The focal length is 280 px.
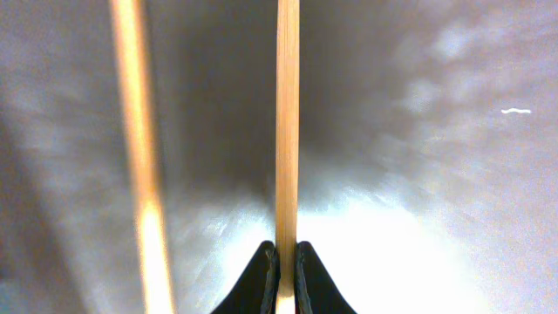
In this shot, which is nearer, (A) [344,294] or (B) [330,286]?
(B) [330,286]

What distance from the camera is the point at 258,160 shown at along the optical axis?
0.378ft

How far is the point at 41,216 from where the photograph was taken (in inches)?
4.65

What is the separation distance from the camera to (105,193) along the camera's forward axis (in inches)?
4.61

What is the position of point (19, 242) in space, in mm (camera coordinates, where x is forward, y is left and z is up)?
(119, 111, -36)

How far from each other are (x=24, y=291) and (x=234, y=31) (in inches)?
5.62

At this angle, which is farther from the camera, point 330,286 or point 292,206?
point 292,206

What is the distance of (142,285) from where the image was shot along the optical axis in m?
0.12

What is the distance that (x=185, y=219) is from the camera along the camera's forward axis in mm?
119

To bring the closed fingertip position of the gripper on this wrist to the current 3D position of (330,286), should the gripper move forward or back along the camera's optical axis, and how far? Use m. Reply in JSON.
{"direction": "back", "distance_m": 0.031}

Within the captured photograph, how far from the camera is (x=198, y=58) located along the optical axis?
0.355 feet

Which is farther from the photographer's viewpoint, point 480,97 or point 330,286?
point 480,97

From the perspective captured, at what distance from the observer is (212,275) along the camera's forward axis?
0.12 metres

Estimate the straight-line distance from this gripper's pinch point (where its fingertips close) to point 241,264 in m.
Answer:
0.03

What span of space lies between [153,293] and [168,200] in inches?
1.75

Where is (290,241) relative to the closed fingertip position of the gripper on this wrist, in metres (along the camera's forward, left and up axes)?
(0.002, -0.004, 0.005)

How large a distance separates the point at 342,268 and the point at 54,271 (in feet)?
0.41

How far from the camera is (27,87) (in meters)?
0.11

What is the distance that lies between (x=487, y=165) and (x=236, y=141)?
0.10 meters

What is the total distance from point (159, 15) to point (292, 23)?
1.96 inches

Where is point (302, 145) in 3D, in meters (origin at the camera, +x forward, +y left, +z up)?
(0.114, -0.008, 0.005)

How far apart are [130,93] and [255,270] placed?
0.08 m

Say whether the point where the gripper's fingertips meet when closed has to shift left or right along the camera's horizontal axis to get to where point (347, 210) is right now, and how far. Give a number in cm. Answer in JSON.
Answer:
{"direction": "right", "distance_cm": 2.9}

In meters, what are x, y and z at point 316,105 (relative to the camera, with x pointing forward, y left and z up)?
(0.111, -0.014, 0.021)

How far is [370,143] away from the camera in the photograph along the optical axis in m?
0.11
